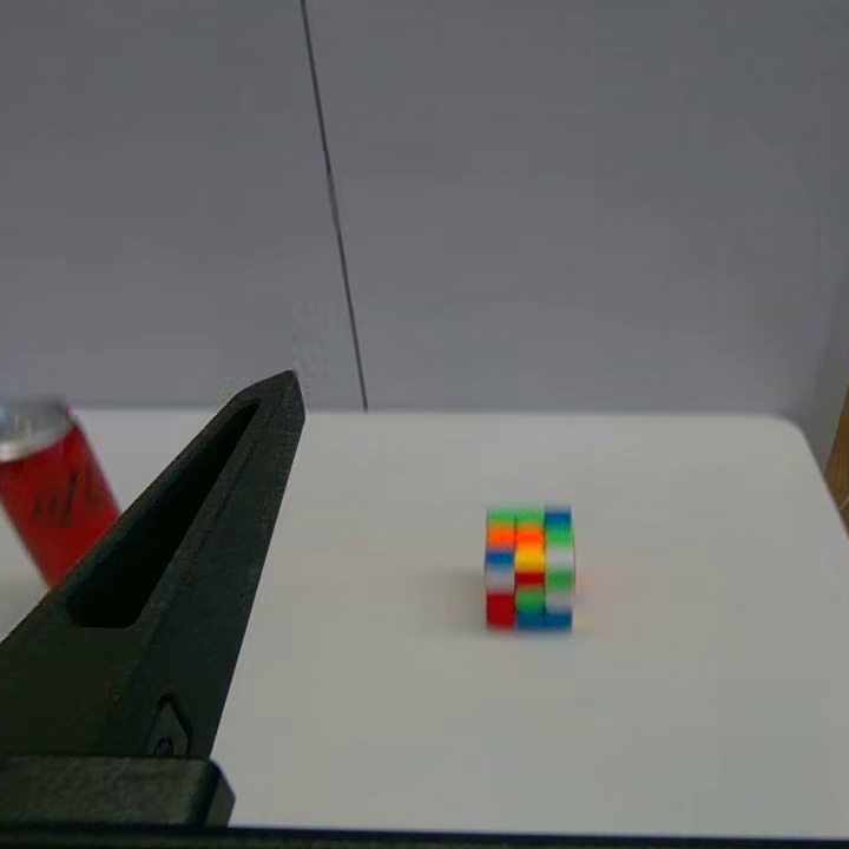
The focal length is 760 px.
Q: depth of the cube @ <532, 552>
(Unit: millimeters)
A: about 492 millimeters
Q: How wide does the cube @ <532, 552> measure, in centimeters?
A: about 5.7 centimeters
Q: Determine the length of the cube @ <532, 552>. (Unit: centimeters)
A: about 8.3 centimeters
